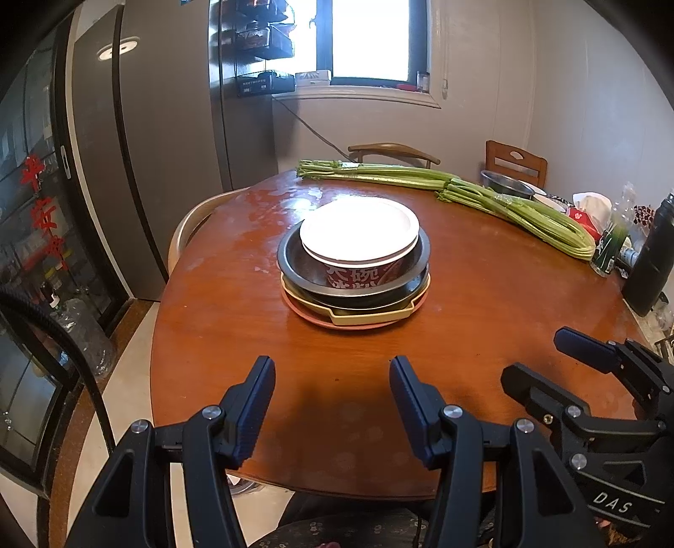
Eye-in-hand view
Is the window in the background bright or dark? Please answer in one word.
Bright

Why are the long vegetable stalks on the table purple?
The long vegetable stalks on the table are green, not purple.

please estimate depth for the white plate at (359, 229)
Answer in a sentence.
The camera is 22.4 cm from the white plate at (359, 229).

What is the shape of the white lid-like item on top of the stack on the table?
The white item on top of the stack is round.

